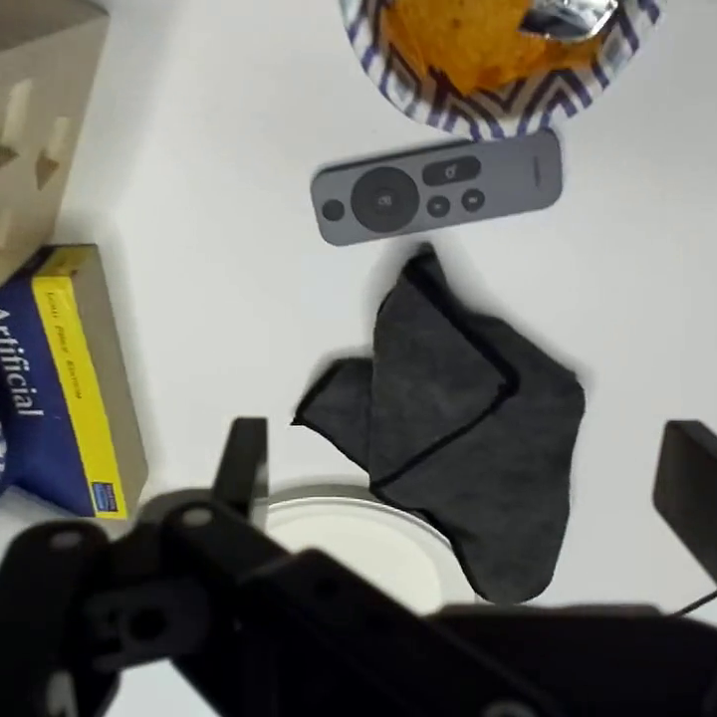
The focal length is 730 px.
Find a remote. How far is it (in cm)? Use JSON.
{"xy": [437, 186], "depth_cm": 41.9}
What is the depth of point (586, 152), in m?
0.404
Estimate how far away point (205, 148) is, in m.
0.421
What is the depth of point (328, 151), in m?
0.417
